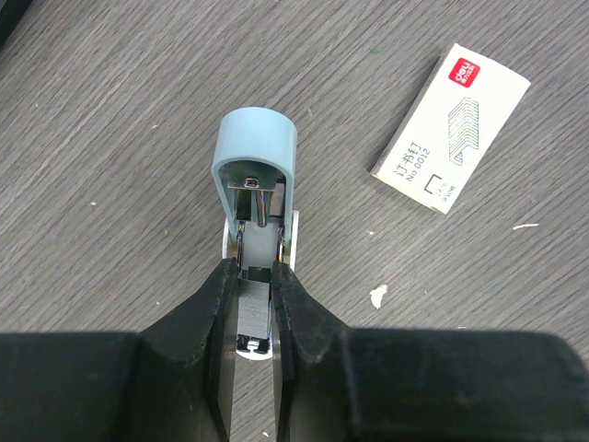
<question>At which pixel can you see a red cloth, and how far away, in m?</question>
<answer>I can't answer that: there isn't a red cloth in the photo.</answer>
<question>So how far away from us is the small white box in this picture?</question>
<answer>about 0.148 meters</answer>
